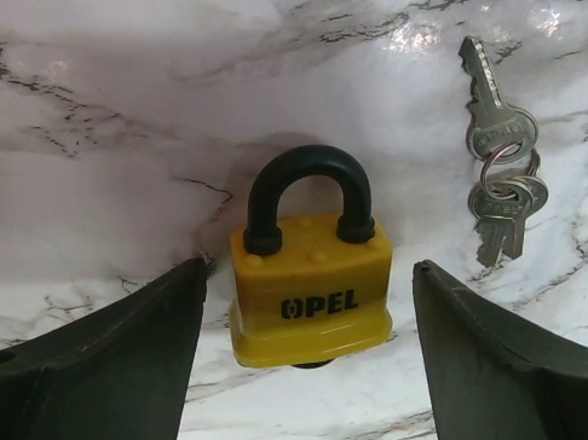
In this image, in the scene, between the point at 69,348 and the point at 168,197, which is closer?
the point at 69,348

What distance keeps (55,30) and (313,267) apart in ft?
0.265

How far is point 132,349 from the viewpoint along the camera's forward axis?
0.098 metres

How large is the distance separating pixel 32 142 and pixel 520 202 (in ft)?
0.459

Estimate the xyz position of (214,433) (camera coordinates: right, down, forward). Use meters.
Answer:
(-0.036, 0.098, 0.223)

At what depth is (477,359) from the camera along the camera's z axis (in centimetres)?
8.6

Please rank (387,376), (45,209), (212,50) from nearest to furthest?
(212,50)
(45,209)
(387,376)

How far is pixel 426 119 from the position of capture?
5.02 inches

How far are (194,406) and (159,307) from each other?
0.364ft

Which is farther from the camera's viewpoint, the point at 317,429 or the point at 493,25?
the point at 317,429

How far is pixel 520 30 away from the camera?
11.4 cm

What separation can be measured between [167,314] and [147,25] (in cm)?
6.7

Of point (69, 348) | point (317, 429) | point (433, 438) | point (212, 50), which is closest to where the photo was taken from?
point (69, 348)

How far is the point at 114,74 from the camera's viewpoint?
112 millimetres

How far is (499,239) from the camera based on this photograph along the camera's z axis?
0.160 meters

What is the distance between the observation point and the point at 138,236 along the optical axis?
143mm

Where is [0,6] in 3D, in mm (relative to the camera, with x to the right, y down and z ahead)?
(-60, -44, 101)

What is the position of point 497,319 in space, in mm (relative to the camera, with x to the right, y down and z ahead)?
(41, 20, 92)

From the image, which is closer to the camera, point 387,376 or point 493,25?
point 493,25

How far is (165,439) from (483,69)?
0.122m

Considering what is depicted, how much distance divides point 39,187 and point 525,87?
134 millimetres

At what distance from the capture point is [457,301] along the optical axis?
0.103 meters

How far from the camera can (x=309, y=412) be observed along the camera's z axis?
22.1cm
